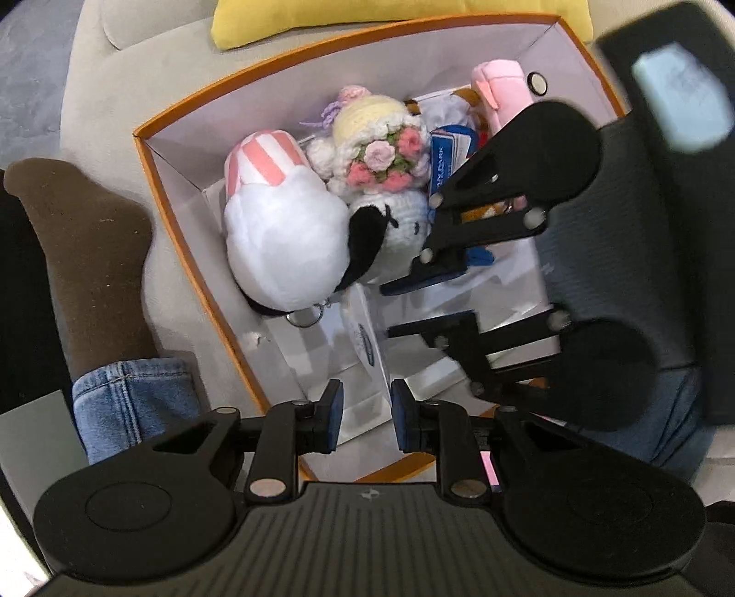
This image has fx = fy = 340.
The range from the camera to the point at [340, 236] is 19 centimeters.
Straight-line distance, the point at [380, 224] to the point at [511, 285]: 16 centimeters.
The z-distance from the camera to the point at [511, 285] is 29 centimeters.
